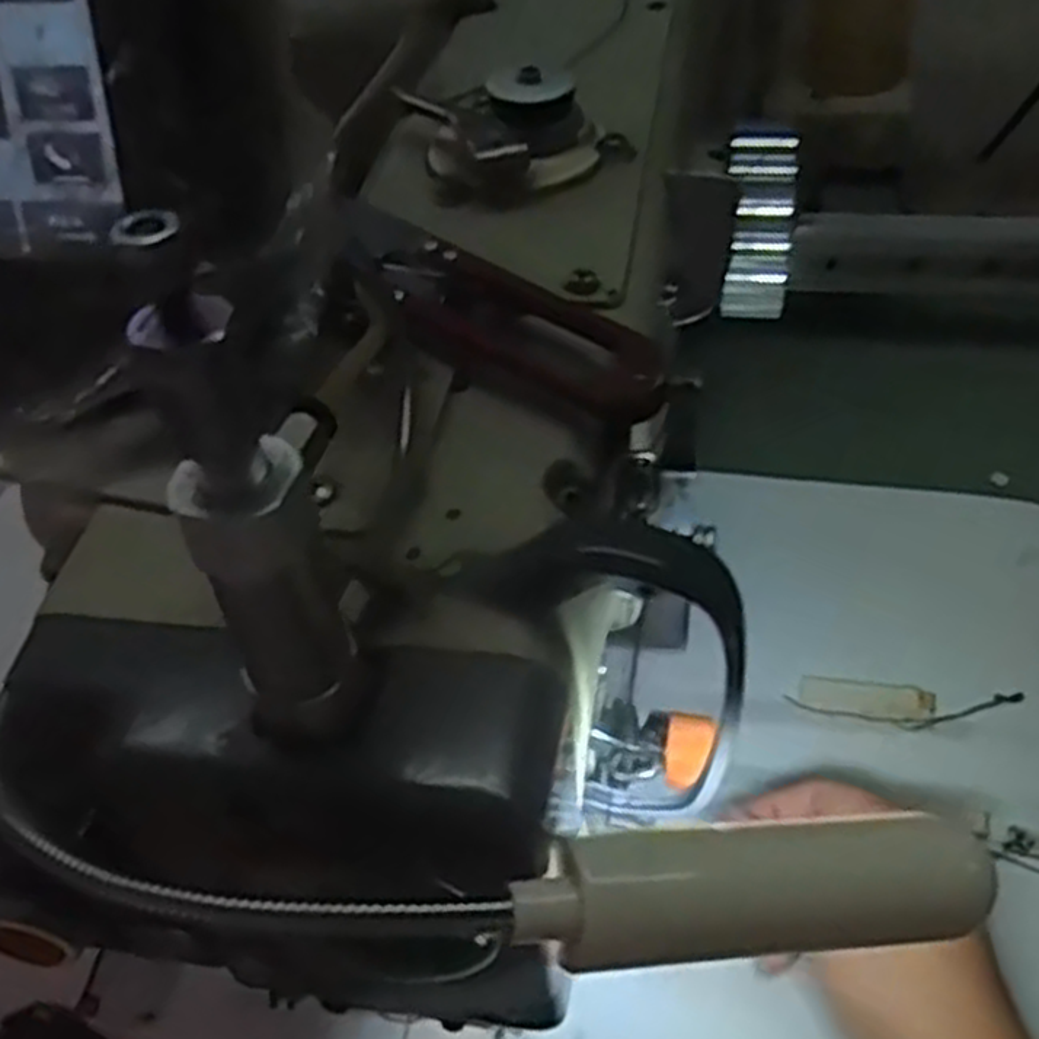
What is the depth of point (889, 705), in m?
0.45
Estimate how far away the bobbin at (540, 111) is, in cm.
30.5
